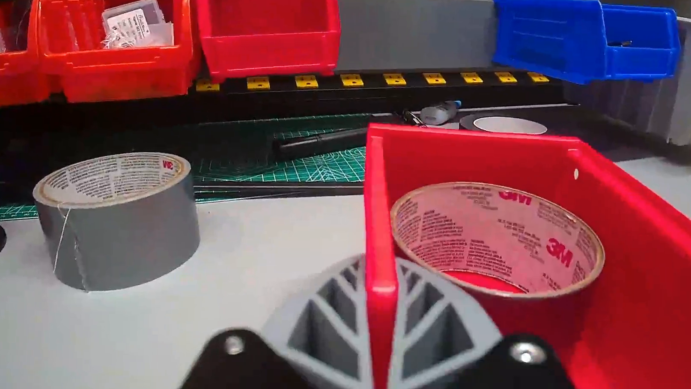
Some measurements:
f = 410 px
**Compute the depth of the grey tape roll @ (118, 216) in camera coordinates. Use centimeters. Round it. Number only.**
20

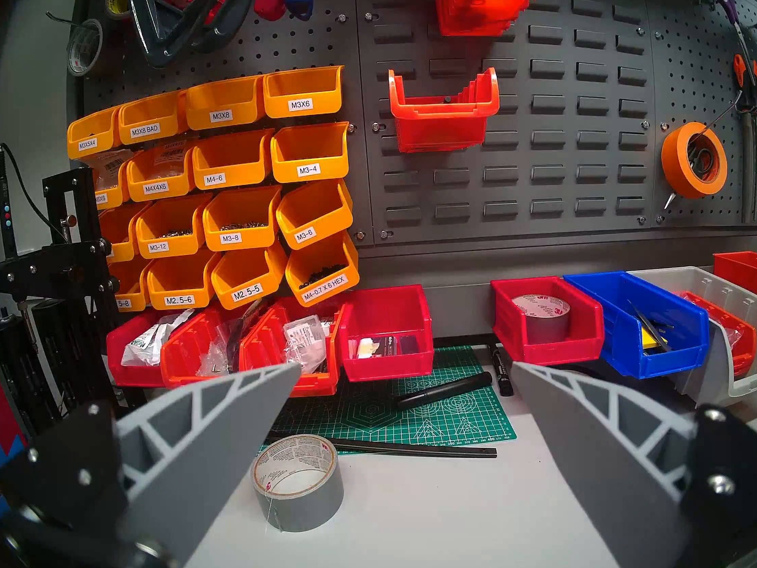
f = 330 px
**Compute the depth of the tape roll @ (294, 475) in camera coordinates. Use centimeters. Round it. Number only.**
35

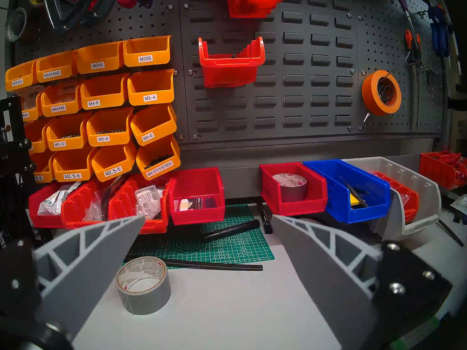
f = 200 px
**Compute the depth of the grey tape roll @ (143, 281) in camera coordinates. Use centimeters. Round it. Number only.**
35

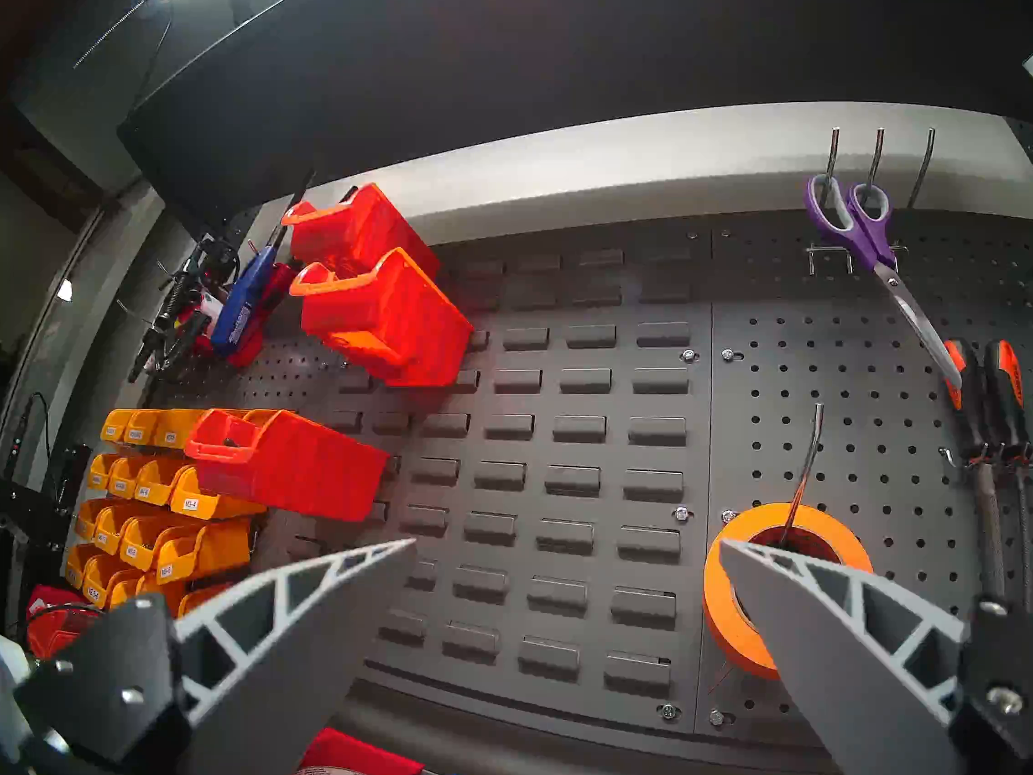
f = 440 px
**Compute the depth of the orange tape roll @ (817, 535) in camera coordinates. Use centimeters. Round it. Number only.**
30

